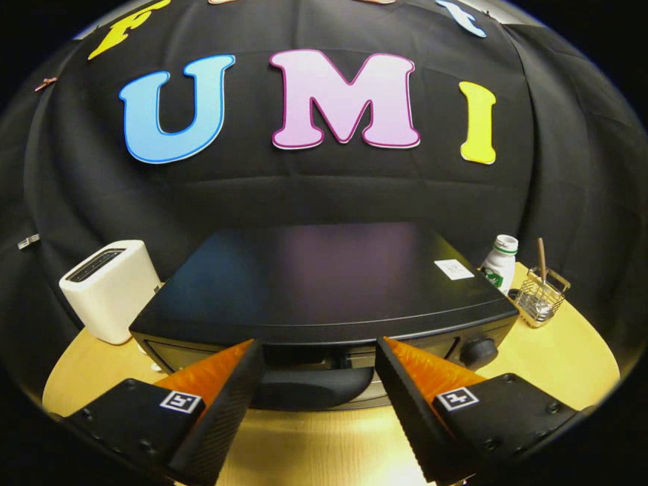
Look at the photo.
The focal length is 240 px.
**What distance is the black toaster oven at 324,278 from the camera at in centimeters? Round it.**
21

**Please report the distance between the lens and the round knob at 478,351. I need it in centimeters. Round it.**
15

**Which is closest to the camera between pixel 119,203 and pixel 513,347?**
pixel 513,347

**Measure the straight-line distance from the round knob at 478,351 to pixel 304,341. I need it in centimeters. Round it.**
15

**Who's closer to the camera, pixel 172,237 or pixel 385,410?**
pixel 385,410

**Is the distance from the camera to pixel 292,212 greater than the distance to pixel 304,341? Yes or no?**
Yes

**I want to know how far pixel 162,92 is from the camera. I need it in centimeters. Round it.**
37

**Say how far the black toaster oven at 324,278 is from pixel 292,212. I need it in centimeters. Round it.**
39

